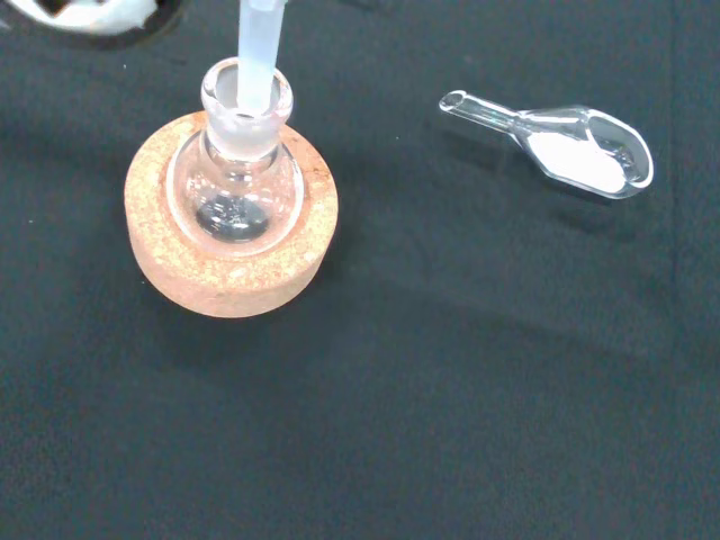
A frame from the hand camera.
farther one between point (261, 225) and point (386, 276) = point (386, 276)
point (46, 234) depth from viewpoint (cm) = 26.7
nearer item, point (69, 133) vs point (655, 267) = point (69, 133)
